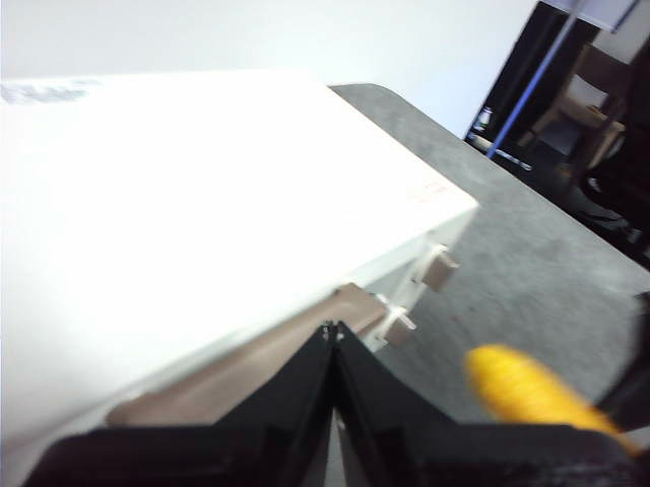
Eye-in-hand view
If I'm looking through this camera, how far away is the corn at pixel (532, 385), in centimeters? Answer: 23.2 centimetres
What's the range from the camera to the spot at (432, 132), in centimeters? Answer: 100.3 centimetres
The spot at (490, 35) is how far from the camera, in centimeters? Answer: 138.7 centimetres
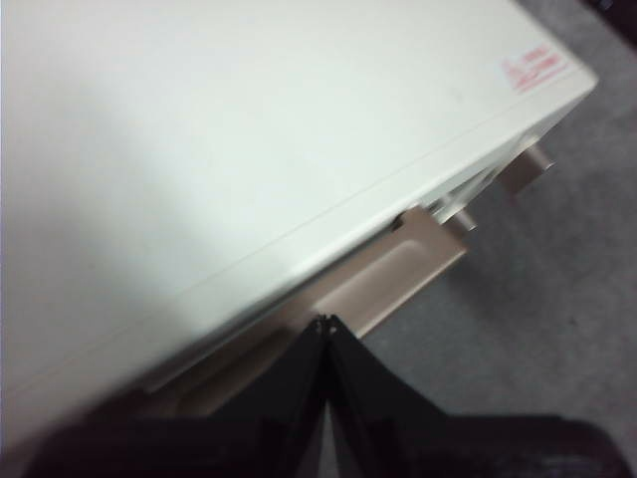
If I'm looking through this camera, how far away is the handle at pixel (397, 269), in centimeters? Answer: 16.1 centimetres
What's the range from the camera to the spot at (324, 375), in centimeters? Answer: 11.2 centimetres
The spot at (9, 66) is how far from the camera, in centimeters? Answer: 14.6 centimetres
